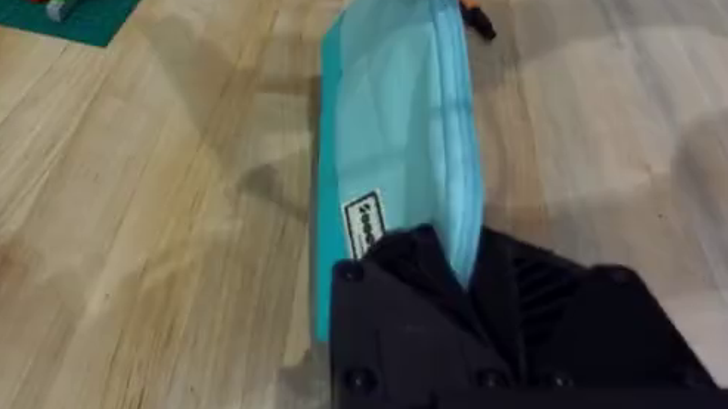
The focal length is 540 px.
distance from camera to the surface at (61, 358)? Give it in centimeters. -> ~21.8 cm
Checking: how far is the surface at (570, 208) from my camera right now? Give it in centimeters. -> ~32.6 cm
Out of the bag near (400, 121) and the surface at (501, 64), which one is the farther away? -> the surface at (501, 64)
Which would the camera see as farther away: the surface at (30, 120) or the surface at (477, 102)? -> the surface at (477, 102)
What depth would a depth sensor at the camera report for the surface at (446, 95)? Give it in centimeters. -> ~19.8 cm
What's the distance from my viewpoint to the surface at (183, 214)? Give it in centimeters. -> ~27.1 cm
